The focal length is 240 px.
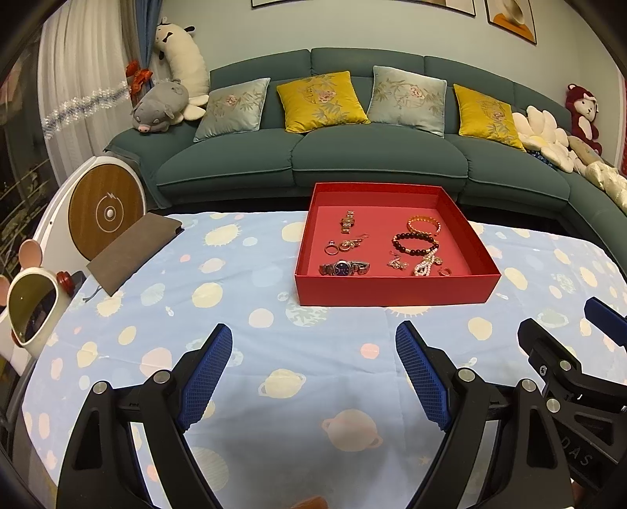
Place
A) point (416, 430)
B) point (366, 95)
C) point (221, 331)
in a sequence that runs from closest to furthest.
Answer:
point (221, 331), point (416, 430), point (366, 95)

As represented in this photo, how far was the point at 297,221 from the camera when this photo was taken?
408mm

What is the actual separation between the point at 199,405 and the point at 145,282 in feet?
1.127

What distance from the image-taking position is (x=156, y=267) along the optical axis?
1.139 feet

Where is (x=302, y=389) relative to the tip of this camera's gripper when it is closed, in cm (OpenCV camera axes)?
(-1.1, 8.0, 7.0)

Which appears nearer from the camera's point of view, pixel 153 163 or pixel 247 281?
pixel 247 281

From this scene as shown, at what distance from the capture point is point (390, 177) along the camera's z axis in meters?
0.815

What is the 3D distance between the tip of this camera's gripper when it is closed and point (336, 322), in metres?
0.130

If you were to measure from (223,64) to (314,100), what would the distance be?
0.857m

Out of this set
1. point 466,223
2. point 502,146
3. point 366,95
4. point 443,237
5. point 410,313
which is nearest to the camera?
point 410,313

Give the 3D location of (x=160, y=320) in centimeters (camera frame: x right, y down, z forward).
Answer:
(-20.1, 7.5, 26.4)

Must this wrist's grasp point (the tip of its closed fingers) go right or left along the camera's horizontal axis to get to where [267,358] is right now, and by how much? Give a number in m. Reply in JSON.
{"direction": "left", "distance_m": 0.047}

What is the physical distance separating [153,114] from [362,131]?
3.272 ft

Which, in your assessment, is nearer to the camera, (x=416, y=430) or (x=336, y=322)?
(x=416, y=430)

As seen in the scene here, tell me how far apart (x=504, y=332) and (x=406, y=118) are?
1.132m

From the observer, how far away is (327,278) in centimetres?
24.0

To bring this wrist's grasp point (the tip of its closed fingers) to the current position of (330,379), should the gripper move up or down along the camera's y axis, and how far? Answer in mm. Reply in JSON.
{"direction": "down", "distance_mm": 73}

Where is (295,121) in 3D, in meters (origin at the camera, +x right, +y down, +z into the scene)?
(-0.092, -0.685, 1.028)

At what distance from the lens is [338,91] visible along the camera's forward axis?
1.005 meters

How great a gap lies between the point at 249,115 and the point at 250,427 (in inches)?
50.90

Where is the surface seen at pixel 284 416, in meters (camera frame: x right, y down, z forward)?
(-0.026, 0.133, 0.181)

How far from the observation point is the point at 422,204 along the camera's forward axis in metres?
0.414

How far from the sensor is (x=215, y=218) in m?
0.445

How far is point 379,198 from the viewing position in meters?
0.419

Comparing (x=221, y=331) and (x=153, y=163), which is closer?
(x=221, y=331)

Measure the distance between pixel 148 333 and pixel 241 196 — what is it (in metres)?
0.851

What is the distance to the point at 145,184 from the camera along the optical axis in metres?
0.954
